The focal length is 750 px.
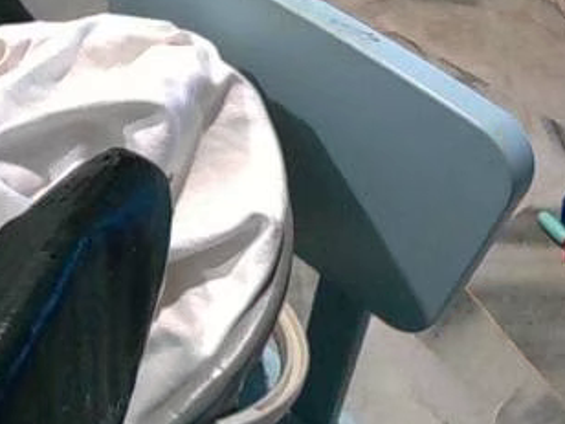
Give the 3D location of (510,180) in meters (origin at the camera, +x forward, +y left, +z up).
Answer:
(0.412, -0.129, 0.018)

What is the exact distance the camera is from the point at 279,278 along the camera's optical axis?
406mm

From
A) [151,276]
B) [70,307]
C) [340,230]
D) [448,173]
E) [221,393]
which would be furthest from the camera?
[340,230]

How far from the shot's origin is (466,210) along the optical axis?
44.4cm

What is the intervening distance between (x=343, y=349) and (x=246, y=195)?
0.819ft

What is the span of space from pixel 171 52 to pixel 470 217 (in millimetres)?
208

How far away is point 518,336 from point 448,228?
2.399ft

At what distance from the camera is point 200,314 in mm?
386

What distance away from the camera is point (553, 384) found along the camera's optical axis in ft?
3.515

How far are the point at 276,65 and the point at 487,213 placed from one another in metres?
0.176

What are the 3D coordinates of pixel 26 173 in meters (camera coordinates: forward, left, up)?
(0.364, 0.120, 0.019)

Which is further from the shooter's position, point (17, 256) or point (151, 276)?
point (151, 276)

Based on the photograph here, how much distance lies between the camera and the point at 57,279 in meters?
0.072

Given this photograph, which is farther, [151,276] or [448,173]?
[448,173]

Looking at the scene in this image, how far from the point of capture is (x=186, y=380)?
361 mm

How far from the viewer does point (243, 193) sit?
1.354 ft

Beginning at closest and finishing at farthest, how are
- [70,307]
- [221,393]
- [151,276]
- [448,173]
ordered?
[70,307], [151,276], [221,393], [448,173]

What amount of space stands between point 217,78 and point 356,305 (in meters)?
0.217

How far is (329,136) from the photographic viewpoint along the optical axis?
19.60 inches

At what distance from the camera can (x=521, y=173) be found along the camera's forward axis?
0.415m

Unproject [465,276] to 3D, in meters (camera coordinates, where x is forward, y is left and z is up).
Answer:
(0.475, -0.117, -0.041)

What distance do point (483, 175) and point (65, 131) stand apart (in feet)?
0.748

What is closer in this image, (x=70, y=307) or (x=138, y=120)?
(x=70, y=307)
